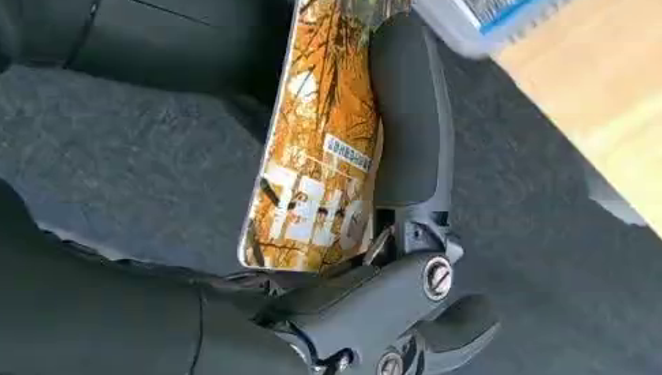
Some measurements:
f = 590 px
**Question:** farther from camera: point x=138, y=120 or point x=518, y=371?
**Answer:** point x=518, y=371

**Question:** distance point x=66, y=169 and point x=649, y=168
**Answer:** 120.3 cm

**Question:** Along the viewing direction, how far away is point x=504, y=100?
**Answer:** 118.4 cm

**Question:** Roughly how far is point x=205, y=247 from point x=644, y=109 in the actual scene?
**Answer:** 132.6 cm

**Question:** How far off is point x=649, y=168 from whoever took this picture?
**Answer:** 25.1 cm

